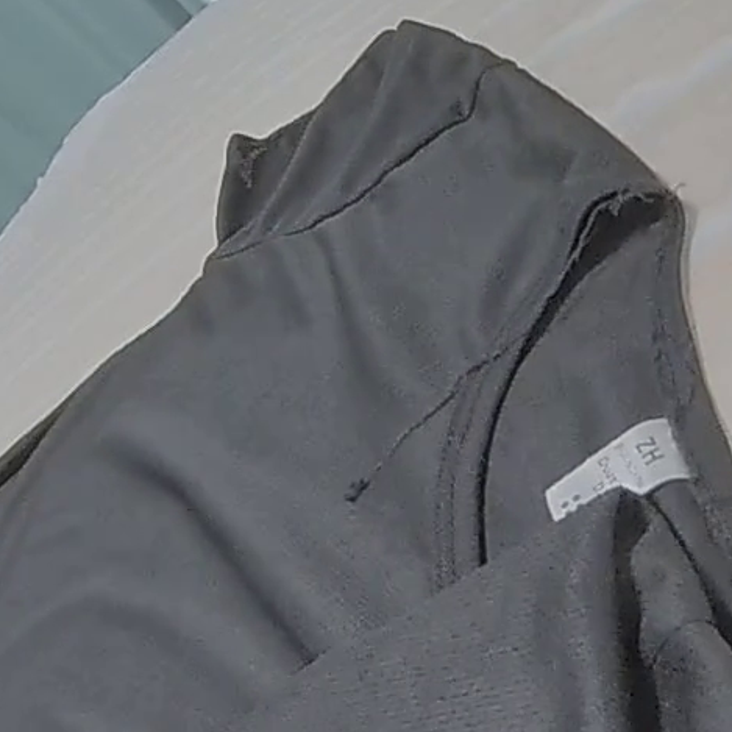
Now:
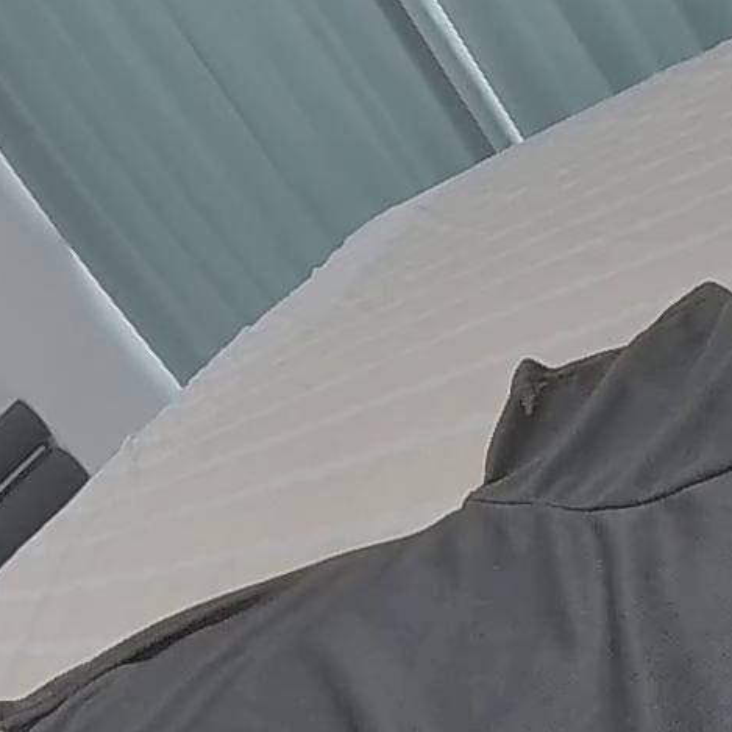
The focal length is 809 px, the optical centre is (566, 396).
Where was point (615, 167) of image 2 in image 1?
out of view
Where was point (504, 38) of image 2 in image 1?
out of view
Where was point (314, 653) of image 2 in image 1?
[103, 443]
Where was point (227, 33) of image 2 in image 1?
out of view
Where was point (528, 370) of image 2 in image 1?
[238, 144]
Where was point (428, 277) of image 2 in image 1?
[147, 136]
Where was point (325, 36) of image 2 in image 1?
out of view
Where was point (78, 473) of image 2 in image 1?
out of view
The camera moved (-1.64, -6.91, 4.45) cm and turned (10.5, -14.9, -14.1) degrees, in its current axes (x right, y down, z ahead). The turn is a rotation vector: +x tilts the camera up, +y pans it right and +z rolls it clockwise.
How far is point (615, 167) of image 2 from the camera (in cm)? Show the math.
Match in image 1: out of view, so can't triangulate
Estimated depth: about 83.9 cm
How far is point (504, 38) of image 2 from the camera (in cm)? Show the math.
Match in image 1: out of view, so can't triangulate
Estimated depth: about 161.3 cm
